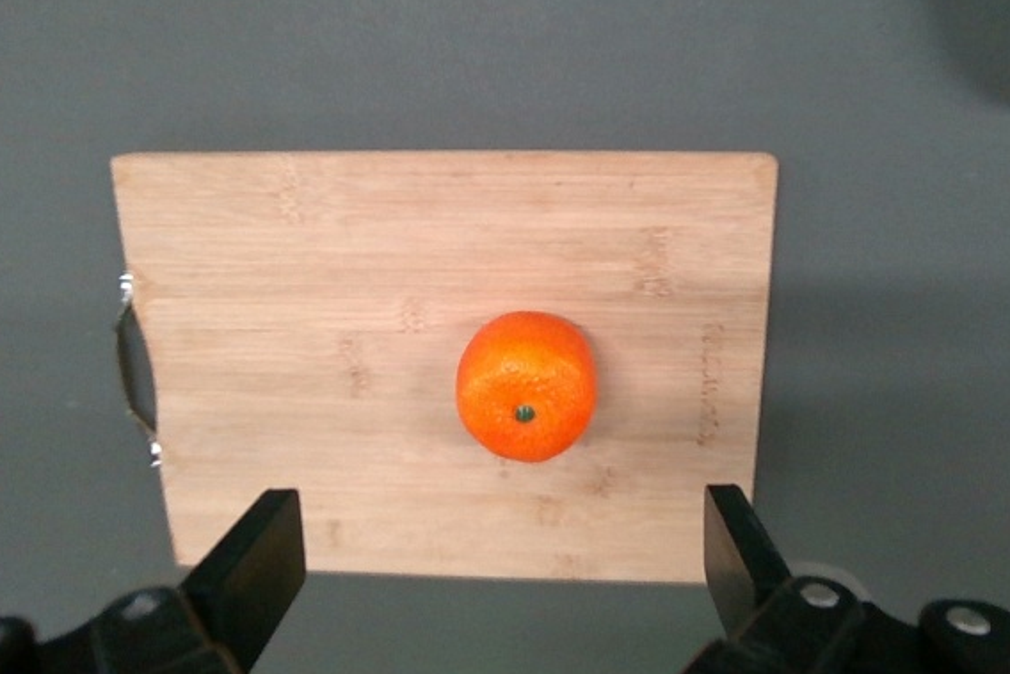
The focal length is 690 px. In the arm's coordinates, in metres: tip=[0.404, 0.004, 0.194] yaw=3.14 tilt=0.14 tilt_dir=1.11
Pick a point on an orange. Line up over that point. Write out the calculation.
Orange: at (527, 370)
Where the gripper would land: (547, 333)
Gap right in the image ≈ -0.008 m
Gap up in the image ≈ -0.012 m
Image right, in the arm's axes = (cos(yaw), sin(yaw)) = (cos(3.14), sin(3.14)) = (-1.000, 0.002)
Image up, in the arm's axes = (-sin(yaw), cos(yaw)) = (-0.002, -1.000)
Move = gap right × image right + gap up × image up = -0.008 × (-1.000, 0.002) + (-0.012) × (-0.002, -1.000) = (0.008, 0.012) m
Goal = tip + move = (0.404, 0.004) + (0.008, 0.012) = (0.412, 0.016) m
Distance to move = √(0.008² + 0.012²) = 0.014 m
Lined up to begin with (within 0.02 m)? 0.014 < 0.02, so yes
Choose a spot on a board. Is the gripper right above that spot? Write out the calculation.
Board: at (317, 288)
Where the gripper would land: (547, 333)
Gap right in the image ≈ -0.121 m
Gap up in the image ≈ 0.014 m
Image right, in the arm's axes = (cos(yaw), sin(yaw)) = (cos(3.14), sin(3.14)) = (-1.000, 0.002)
Image up, in the arm's axes = (-sin(yaw), cos(yaw)) = (-0.002, -1.000)
Move = gap right × image right + gap up × image up = -0.121 × (-1.000, 0.002) + 0.014 × (-0.002, -1.000) = (0.121, -0.014) m
Goal = tip + move = (0.404, 0.004) + (0.121, -0.014) = (0.525, -0.010) m
Distance to move = √(0.121² + (-0.014)²) = 0.122 m
Lined up (within 0.02 m)? 0.122 ≥ 0.02, so no
